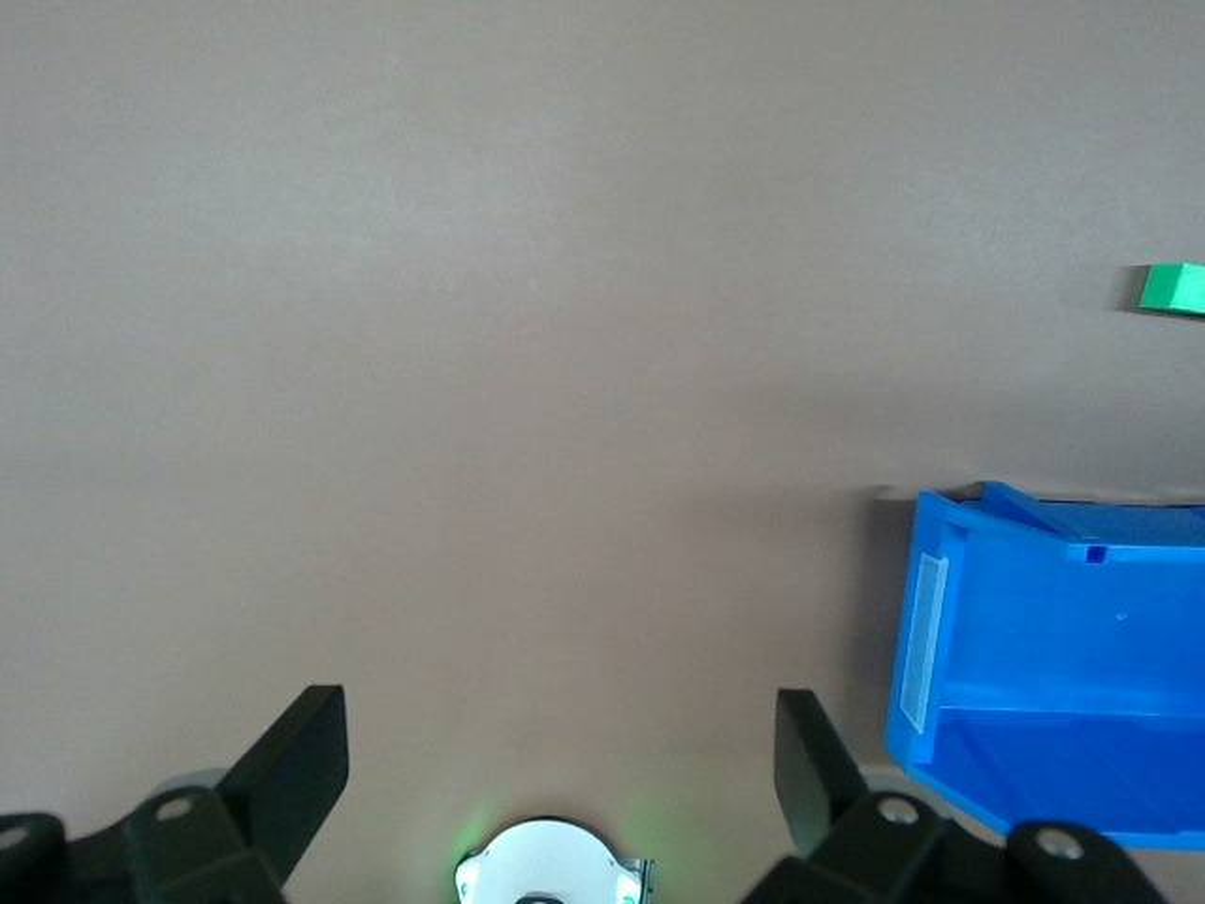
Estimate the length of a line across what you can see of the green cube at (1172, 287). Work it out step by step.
True span ≈ 3.7 cm
Opposite edges: (1172, 264), (1172, 311)
Apparent span = 311 - 264 = 47 px
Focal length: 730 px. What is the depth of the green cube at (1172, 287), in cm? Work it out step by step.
Distance from the camera = focal length * true span / apparent span = 730 * 3.7 / 47 = 57.5 cm
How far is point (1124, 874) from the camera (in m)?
0.092
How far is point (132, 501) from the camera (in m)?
0.667
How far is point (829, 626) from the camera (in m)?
0.671
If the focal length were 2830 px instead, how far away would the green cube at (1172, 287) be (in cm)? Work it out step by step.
Distance from the camera = focal length * true span / apparent span = 2830 * 3.7 / 47 = 222.8 cm
